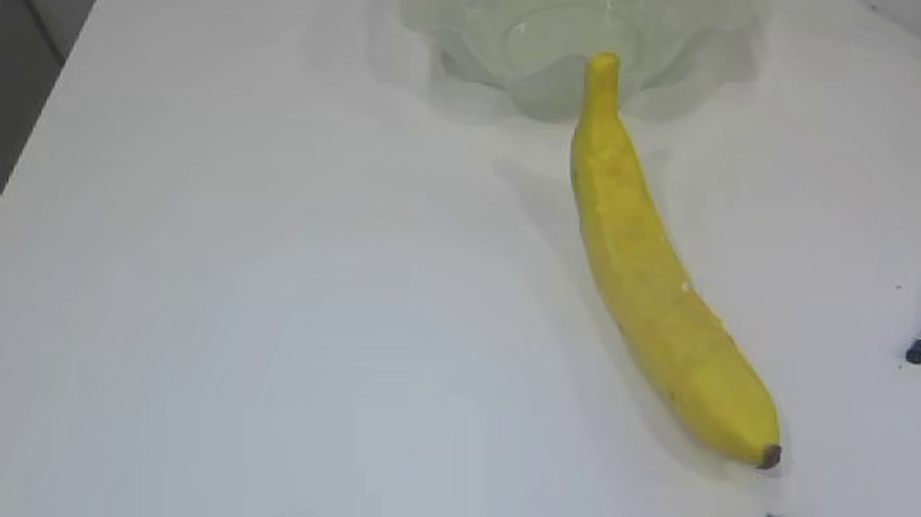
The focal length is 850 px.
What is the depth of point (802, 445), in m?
0.383
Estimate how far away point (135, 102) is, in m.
0.540
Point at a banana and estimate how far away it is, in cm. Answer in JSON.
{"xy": [666, 292], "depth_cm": 39.1}
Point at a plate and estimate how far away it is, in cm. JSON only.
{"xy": [485, 30], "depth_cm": 56.2}
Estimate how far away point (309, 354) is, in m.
0.420
